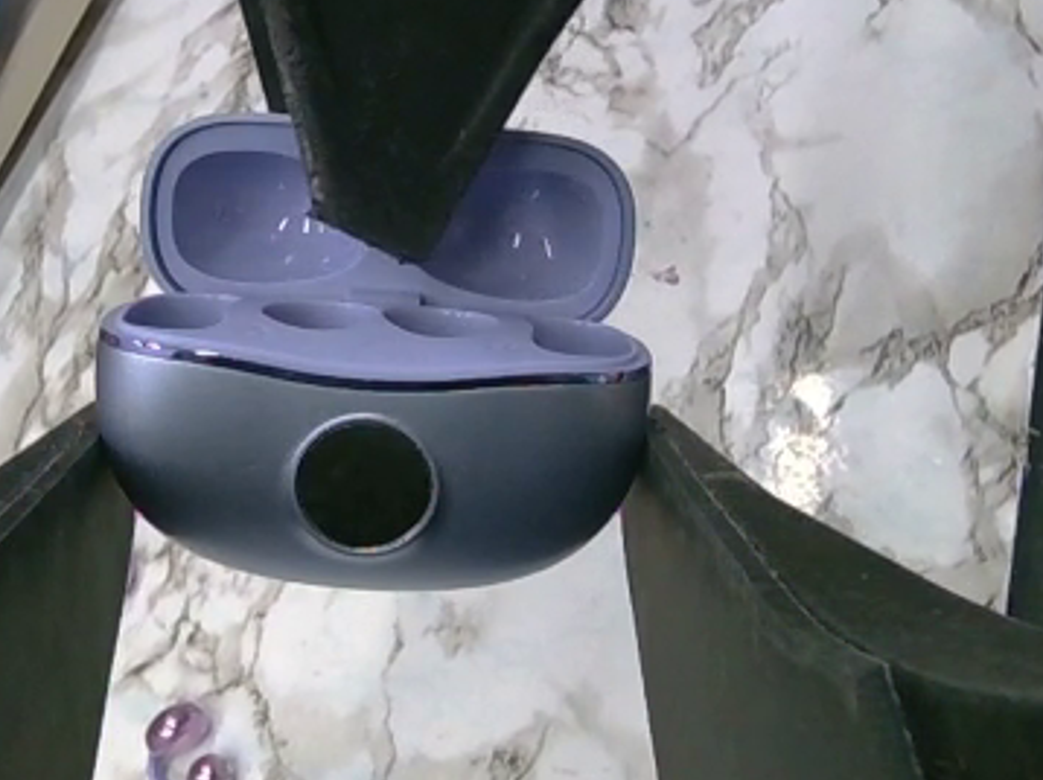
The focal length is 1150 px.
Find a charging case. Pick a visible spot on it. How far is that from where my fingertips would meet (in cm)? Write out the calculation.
Where the fingertips would meet: at (381, 437), depth ≈ 14.9 cm
Charging case: at (327, 411), depth ≈ 12.0 cm
Ahead = object depth - fingertip depth = 12.0 - 14.9 = -2.9 cm
Right of the fingertips ≈ -0.4 cm
Down from the fingertips ≈ -0.6 cm
Total distance = √(ahead² + right² + down²) = √((-2.9)² + (-0.4)² + (-0.6)²) = 3.0 cm
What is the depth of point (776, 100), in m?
0.389
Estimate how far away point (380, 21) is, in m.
0.121
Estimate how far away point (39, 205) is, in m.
0.516
